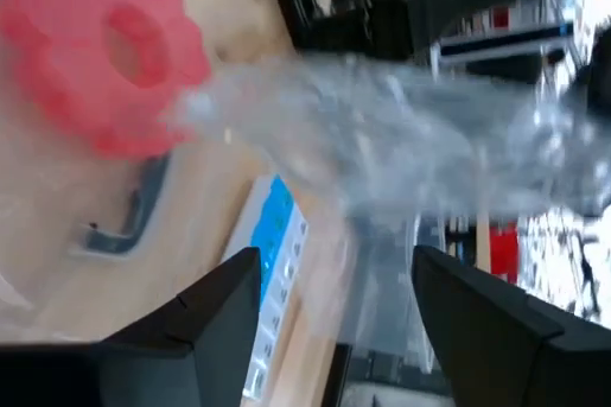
<question>Shift the hand to face the red round pill organiser @ (102, 106): how much over and up or down?
(A) 11 centimeters to the right and 3 centimeters up
(B) 11 centimeters to the left and 3 centimeters up
(C) 11 centimeters to the right and 3 centimeters down
(D) 11 centimeters to the left and 3 centimeters down</question>
<answer>(B)</answer>
<question>How far ahead of the fingertips is the blue-and-white pill box @ (271, 228), measured along the gripper's pointing direction?
(A) 23 centimeters
(B) 41 centimeters</question>
<answer>(A)</answer>
<question>If I'm looking through this camera, how far away is the red round pill organiser @ (102, 106)?
(A) 20 centimeters
(B) 40 centimeters
(C) 81 centimeters</question>
<answer>(A)</answer>
<question>I need to center on the blue-and-white pill box @ (271, 228). Shift left or right?
(A) right
(B) left</question>
<answer>(B)</answer>
